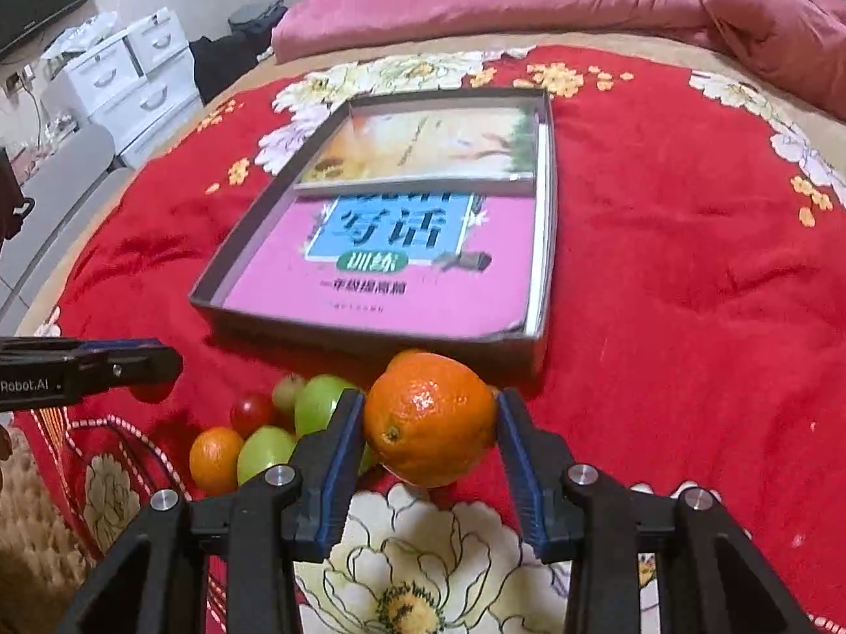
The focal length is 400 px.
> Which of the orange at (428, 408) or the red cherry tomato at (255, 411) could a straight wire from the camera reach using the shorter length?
the orange
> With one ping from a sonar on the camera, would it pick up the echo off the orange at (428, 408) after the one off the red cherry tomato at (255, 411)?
no
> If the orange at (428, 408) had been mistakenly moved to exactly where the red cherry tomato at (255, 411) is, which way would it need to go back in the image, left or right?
right
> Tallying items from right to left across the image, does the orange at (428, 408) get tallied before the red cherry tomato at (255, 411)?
yes
